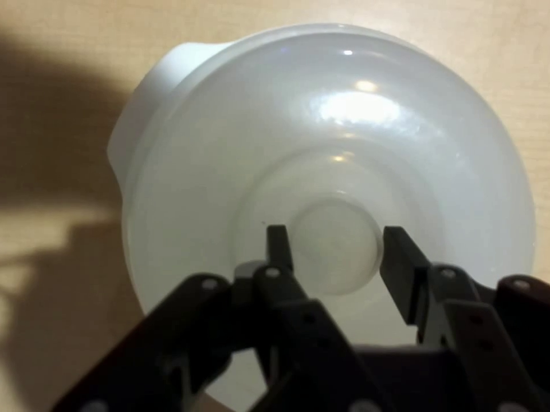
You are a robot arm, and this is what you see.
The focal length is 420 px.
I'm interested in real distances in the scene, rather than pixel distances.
What's the length of the vector from the point at (234, 141) to the point at (246, 212)? Reply in plain English.
=> Between the point at (234, 141) and the point at (246, 212), the distance is 3.1 centimetres.
Give a pixel on the lid, and its distance along the optical axis in centimeters. If it isn't there, say "N/A".
=> (260, 131), 17.7 centimetres
